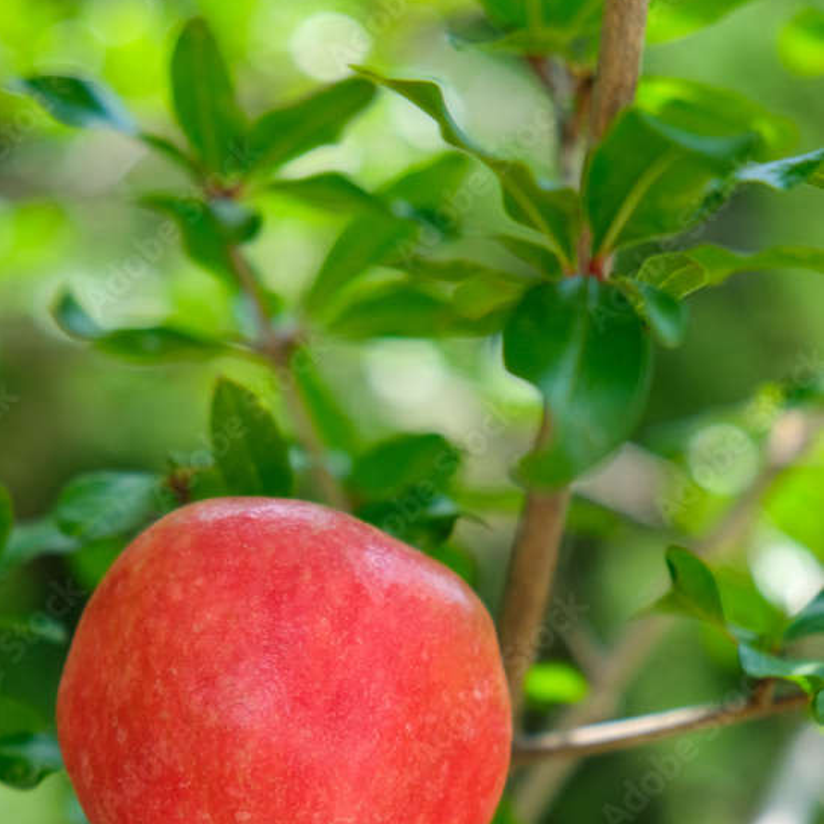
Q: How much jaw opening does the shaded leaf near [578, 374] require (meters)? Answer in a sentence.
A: I'd put it at 0.022 m.
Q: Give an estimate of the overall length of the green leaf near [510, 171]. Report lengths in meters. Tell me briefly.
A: Somewhere around 0.044 m.
